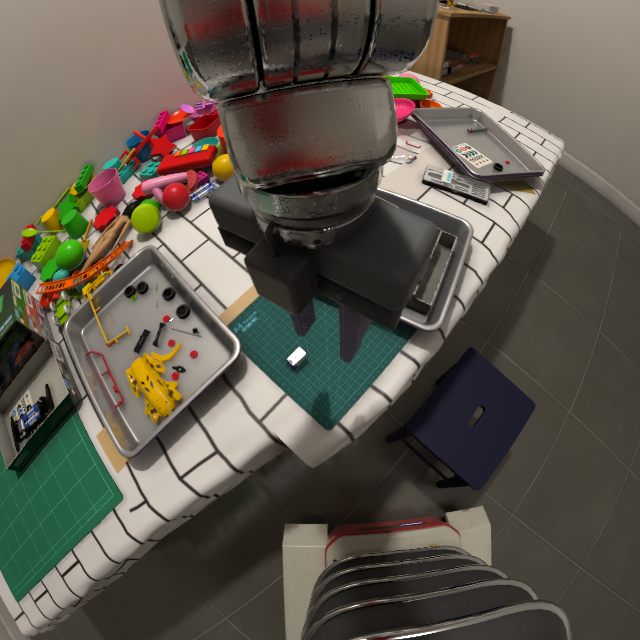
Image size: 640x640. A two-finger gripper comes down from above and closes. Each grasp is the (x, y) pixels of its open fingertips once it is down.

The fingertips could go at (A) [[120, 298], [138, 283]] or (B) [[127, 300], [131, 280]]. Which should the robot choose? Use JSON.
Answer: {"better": "A", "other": "blocked"}

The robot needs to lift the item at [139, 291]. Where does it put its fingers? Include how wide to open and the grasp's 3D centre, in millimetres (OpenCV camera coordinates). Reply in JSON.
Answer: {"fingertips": [[123, 300], [151, 281]], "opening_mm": 66, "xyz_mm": [-336, -54, 515]}

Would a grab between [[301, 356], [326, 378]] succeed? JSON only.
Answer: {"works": false, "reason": "finger_hits_object"}

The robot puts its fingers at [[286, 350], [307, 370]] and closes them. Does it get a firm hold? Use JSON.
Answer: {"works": true}

